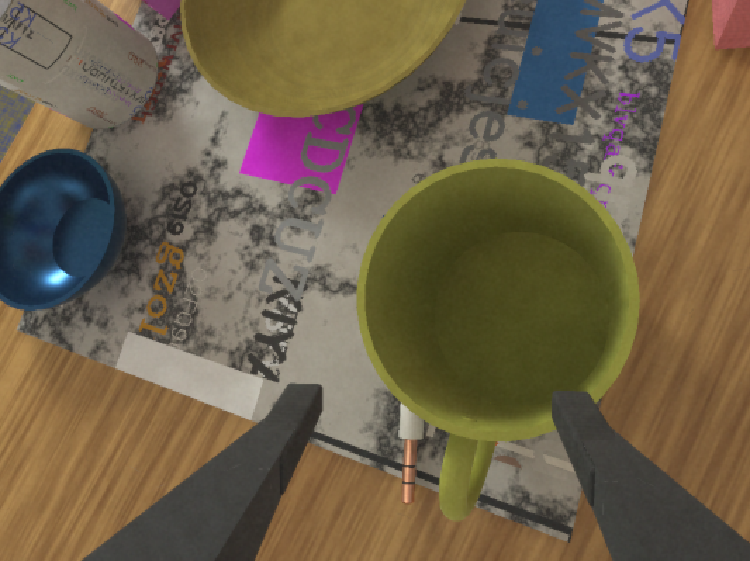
Are my fingertips within 0.09 meters of pixel <743, 377>? True or false?
false

Does the extended centerline of the gripper come within 0.04 meters of the plug? True or false?
false

would 0.2 meters of forward travel leave the gripper short of the plug
True or false?
false

Quick one: in the hand's frame, is the can up or down from the tool line, and how far? Round it. Tell me briefly.
Around 0.13 meters up, I think.

How far across, left or right, is the bowl at <52, 231> from the jaws? Round it. Tell me briefly.
0.25 meters to the left.

Okay so which is closer to the fingers, pixel <633, 69> or the mug? Tell me briefly.
The mug is the closer one.

